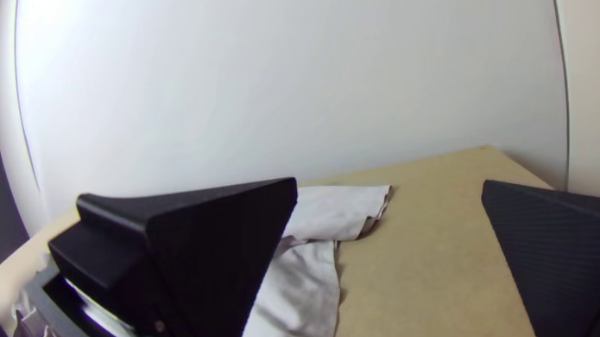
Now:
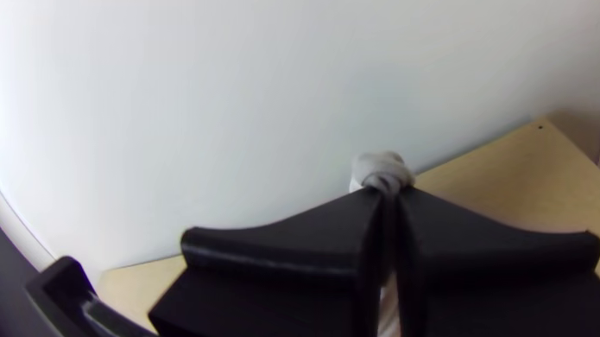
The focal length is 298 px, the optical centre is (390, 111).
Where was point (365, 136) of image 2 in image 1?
[342, 127]
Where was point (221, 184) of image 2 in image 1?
[223, 139]
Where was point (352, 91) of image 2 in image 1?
[340, 88]
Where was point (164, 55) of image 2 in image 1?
[223, 28]
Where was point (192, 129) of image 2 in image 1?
[221, 86]
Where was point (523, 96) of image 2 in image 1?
[477, 128]
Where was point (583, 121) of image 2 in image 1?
[541, 170]
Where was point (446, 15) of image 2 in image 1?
[415, 48]
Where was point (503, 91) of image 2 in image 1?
[458, 118]
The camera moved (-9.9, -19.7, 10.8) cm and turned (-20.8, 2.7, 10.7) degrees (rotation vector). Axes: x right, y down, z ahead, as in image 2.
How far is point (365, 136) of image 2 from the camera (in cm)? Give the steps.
Match in image 1: (342, 127)
Lens distortion: small
Corrected for the turn = (342, 127) rotated by (20.8, -2.7, -10.7) degrees = (319, 27)
Shift in y = 27 − 136 = -109 px
Pixels from centre = 27 − 111 = -84 px
Depth = (focal length × move down − pixels from centre × move ahead) / shift = (298 × (-19.7) − (-84) × 10.8) / (-109) = (-5870.6 − (-907.2)) / (-109) = -4963.4 / (-109) = 45.5 cm
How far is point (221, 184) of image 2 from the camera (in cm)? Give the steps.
Match in image 1: (223, 139)
Lens distortion: too large to triangulate
Depth by eye ≈ 43.1 cm
